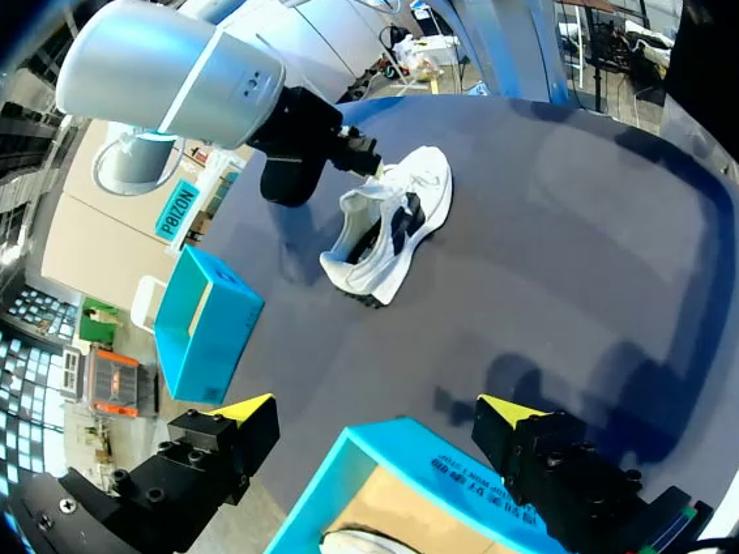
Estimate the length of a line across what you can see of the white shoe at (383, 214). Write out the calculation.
Physical size ≈ 13.2 cm
Opposite edges: (349, 192), (421, 240)
Apparent size = √((421 − 349)² + (240 − 192)²) = 87 px
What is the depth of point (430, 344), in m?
0.38
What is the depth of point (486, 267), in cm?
37.0
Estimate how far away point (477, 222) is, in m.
0.40
